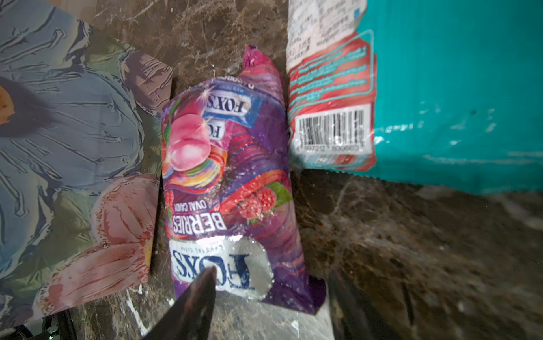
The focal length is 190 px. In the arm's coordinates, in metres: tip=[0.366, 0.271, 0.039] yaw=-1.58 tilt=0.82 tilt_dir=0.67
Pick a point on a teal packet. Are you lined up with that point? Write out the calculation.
Teal packet: pixel (440, 102)
Going straight down, the gripper lands at: (269, 277)
Error right in the image ≈ 0.069 m
Error up in the image ≈ 0.062 m
Image right, in the arm's axes = (cos(yaw), sin(yaw)) = (cos(-1.58), sin(-1.58)) = (-0.009, -1.000)
Image up, in the arm's axes = (-sin(yaw), cos(yaw)) = (1.000, -0.009)
Move = error right · image right + error up · image up = 0.069 · (-0.009, -1.000) + 0.062 · (1.000, -0.009) = (0.061, -0.070) m
New position = tip + move = (0.366, 0.271) + (0.061, -0.070) = (0.427, 0.201) m
Length of the move = √(0.061² + (-0.070)²) = 0.093 m
Lined up (within 0.02 m)? 0.093 ≥ 0.02, so no
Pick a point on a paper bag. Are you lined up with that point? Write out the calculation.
Paper bag: pixel (73, 147)
Going straight down, the gripper lands at: (269, 277)
Error right in the image ≈ -0.139 m
Error up in the image ≈ 0.071 m
Image right, in the arm's axes = (cos(yaw), sin(yaw)) = (cos(-1.58), sin(-1.58)) = (-0.009, -1.000)
Image up, in the arm's axes = (-sin(yaw), cos(yaw)) = (1.000, -0.009)
Move = error right · image right + error up · image up = -0.139 · (-0.009, -1.000) + 0.071 · (1.000, -0.009) = (0.072, 0.138) m
New position = tip + move = (0.366, 0.271) + (0.072, 0.138) = (0.438, 0.409) m
Length of the move = √(0.072² + 0.138²) = 0.156 m
Lined up (within 0.02 m)? 0.156 ≥ 0.02, so no
